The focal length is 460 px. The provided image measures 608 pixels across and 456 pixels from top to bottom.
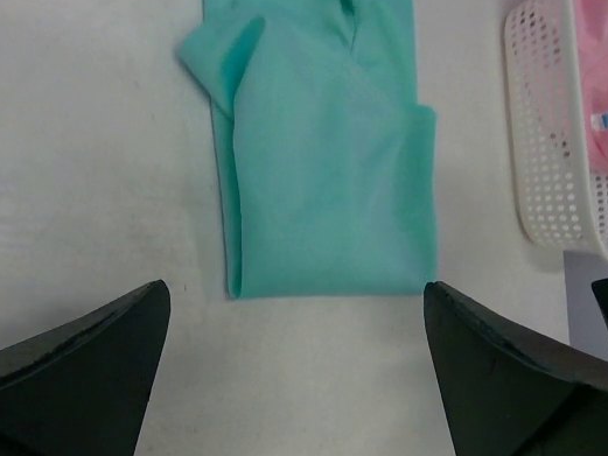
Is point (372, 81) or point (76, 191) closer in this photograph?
point (76, 191)

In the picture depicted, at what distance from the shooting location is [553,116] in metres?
0.496

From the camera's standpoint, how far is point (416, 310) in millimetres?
384

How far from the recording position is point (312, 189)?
27.8 cm

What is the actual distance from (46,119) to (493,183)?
44.4 cm

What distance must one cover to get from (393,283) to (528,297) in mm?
306

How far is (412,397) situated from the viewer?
36.9 centimetres

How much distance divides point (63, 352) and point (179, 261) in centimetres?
15.4

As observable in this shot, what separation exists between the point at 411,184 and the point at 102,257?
23.7 centimetres

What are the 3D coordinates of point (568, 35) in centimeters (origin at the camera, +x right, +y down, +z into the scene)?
(28.2, -20.5, 48.2)

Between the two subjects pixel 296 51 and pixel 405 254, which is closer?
pixel 296 51

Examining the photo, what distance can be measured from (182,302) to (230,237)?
0.045 m

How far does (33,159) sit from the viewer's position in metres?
0.201

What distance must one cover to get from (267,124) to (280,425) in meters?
0.179

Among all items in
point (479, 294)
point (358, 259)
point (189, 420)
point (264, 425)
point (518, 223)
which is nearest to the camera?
point (189, 420)

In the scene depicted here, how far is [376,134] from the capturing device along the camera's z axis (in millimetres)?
349

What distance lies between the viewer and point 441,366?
129mm

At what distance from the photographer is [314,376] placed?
299mm

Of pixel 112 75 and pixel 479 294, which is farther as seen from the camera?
pixel 479 294

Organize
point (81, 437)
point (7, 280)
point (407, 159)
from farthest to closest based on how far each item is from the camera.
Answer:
1. point (407, 159)
2. point (7, 280)
3. point (81, 437)

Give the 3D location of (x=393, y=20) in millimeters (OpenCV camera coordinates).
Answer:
(75, -173, 382)

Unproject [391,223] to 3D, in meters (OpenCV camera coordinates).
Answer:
(0.064, -0.003, 0.336)

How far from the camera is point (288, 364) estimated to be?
285 millimetres
